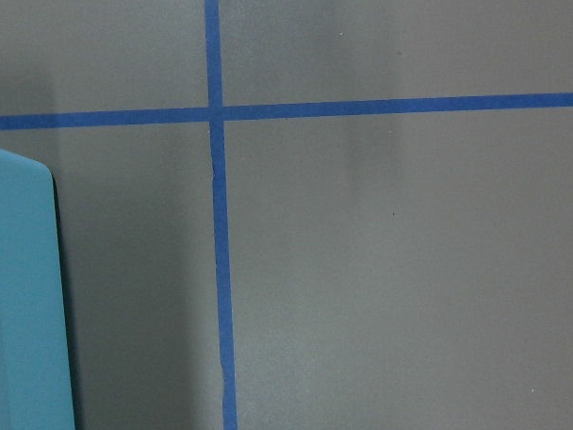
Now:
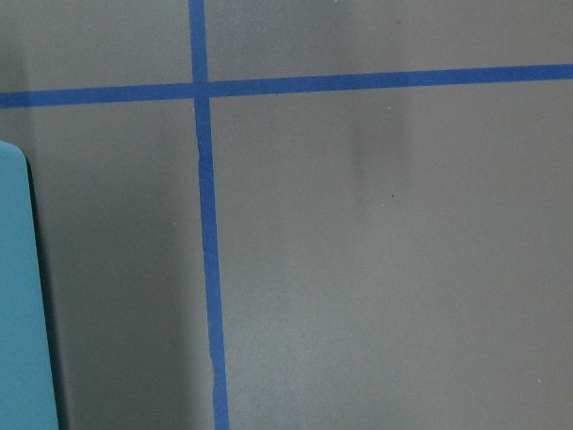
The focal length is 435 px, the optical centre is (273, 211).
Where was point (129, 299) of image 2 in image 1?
[145, 308]
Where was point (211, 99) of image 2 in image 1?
[225, 122]
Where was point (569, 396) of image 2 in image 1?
[561, 405]
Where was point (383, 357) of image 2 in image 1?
[384, 366]
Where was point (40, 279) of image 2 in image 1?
[62, 289]
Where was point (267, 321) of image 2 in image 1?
[274, 330]
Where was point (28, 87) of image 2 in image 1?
[56, 109]
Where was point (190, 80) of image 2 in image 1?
[206, 105]
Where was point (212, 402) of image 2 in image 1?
[222, 407]
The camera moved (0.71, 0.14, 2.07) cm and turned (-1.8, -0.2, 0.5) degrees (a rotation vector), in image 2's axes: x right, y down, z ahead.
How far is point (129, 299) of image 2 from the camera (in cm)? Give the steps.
Match in image 1: (145, 308)
Lens distortion: small
Without the rotation = (145, 308) rotated by (1.8, 0.2, -0.5) degrees = (148, 295)
Shift in x = 148 − 129 = 19 px
Pixels from centre = 148 − 273 = -125 px
Depth = (focal length × move right − pixels from centre × move ahead) / shift = (435 × 0.71 − (-125) × 2.07) / 19 = (308.85 − (-258.75)) / 19 = 567.6 / 19 = 29.9 cm
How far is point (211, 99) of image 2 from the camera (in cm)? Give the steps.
Match in image 1: (225, 122)
Lens distortion: small
Without the rotation = (225, 122) rotated by (1.8, 0.2, -0.5) degrees = (225, 108)
Shift in x = 225 − 211 = 14 px
Pixels from centre = 225 − 273 = -48 px
Depth = (focal length × move right − pixels from centre × move ahead) / shift = (435 × 0.71 − (-48) × 2.07) / 14 = (308.85 − (-99.36)) / 14 = 408.21 / 14 = 29.2 cm
